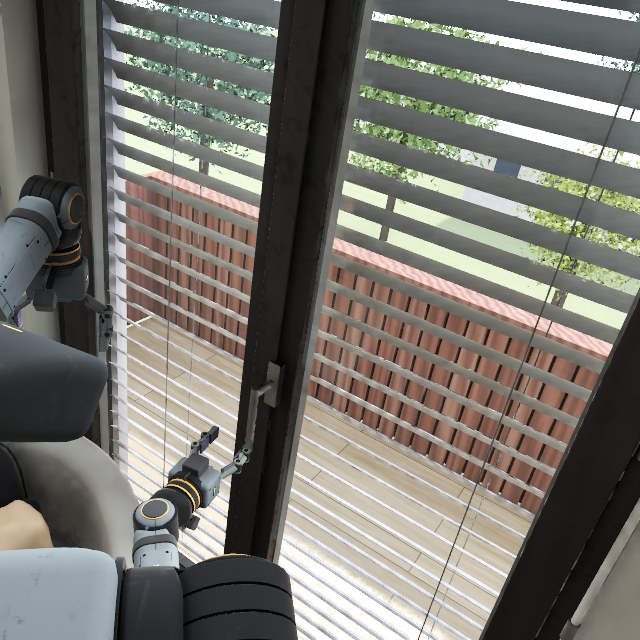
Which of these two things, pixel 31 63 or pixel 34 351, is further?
pixel 31 63

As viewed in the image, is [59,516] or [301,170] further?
[59,516]

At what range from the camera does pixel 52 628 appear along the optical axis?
35.7 cm

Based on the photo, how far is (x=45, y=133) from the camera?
135.4 centimetres

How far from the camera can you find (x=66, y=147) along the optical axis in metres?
1.31

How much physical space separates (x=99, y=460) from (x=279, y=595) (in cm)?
109.3

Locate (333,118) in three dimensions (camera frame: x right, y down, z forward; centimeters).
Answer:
(2.1, -30.9, 93.1)

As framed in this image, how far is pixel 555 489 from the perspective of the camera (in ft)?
3.08

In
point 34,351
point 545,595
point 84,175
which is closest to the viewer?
point 34,351

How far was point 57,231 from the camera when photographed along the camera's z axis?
78.3 centimetres

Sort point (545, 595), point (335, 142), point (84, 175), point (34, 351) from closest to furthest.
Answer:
point (34, 351)
point (335, 142)
point (545, 595)
point (84, 175)

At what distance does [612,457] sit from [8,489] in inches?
48.68

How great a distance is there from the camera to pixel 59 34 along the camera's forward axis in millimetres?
1199

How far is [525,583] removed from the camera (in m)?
1.03

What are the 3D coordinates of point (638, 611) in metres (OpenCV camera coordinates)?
(0.455, 0.416, 0.866)

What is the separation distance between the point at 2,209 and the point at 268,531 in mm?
968

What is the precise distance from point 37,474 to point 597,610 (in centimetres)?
124.8

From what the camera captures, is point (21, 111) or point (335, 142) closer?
point (335, 142)

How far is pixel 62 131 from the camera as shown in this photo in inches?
51.02

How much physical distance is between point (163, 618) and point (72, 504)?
1207 millimetres

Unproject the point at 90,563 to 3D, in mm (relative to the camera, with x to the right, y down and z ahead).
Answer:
(-151, 160, 399)

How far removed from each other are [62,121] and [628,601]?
1.35 meters

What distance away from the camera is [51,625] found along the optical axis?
359 mm
